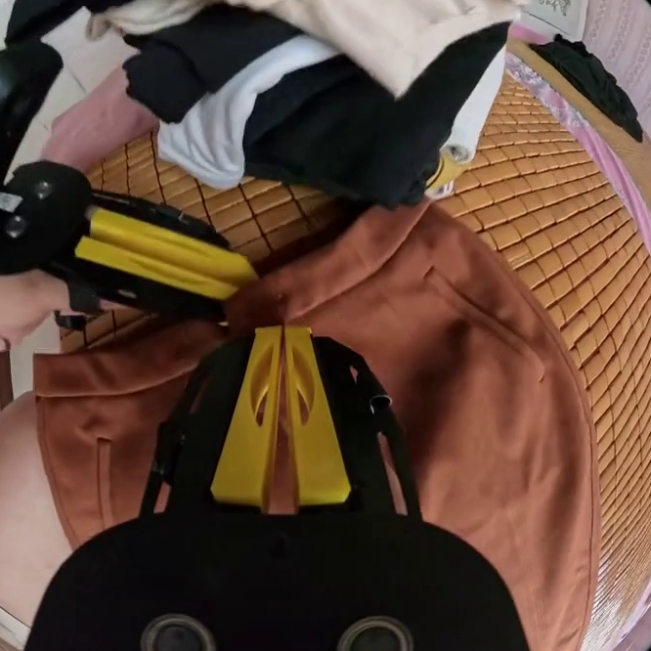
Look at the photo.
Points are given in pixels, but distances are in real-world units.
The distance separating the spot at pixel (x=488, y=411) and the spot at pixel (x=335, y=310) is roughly 13.5 cm.
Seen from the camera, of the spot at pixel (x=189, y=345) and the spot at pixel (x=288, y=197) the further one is the spot at pixel (x=288, y=197).
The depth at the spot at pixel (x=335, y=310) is 19.8 cm.
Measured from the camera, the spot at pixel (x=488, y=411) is 17.7 cm away.
